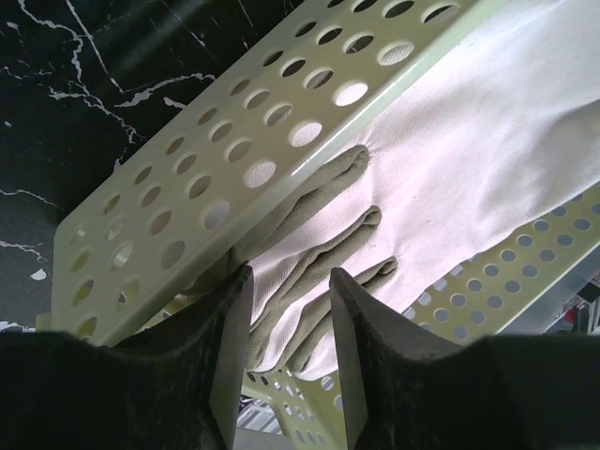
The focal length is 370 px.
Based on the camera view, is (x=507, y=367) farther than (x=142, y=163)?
No

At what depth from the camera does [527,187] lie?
18.0cm

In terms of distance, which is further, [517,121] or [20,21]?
[517,121]

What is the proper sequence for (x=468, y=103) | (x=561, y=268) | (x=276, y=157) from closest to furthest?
(x=276, y=157), (x=468, y=103), (x=561, y=268)

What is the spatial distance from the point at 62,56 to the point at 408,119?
0.12m

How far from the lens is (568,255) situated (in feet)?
0.77

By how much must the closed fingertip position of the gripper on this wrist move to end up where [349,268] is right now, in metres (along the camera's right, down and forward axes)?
(0.026, -0.001, 0.015)

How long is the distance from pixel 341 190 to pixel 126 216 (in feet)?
0.24

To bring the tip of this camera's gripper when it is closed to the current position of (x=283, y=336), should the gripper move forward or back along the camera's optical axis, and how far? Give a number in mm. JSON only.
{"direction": "forward", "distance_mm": 24}

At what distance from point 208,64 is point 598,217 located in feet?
0.83

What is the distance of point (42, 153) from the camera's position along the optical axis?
0.13 metres

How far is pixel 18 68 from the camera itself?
0.11 metres

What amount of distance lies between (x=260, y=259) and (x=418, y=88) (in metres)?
0.08

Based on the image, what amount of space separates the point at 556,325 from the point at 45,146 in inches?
34.86

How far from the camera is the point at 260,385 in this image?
0.600 ft

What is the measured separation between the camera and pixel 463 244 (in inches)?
7.41

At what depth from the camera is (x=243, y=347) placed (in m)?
0.12

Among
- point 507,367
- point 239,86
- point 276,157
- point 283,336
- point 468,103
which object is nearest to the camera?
point 507,367

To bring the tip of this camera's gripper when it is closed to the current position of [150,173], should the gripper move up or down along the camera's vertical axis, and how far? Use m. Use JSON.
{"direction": "up", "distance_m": 0.037}

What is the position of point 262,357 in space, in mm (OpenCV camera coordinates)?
(-14, 60, 171)

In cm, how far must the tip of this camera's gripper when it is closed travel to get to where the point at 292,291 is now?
1.4

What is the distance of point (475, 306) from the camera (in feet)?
0.76

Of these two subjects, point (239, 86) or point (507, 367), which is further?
point (239, 86)

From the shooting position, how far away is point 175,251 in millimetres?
91

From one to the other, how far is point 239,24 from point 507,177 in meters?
0.14

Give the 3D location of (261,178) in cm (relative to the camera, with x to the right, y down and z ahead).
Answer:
(-0.8, -1.2, 8.8)

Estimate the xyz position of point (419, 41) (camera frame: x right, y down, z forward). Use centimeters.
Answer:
(2.9, -4.2, 8.3)
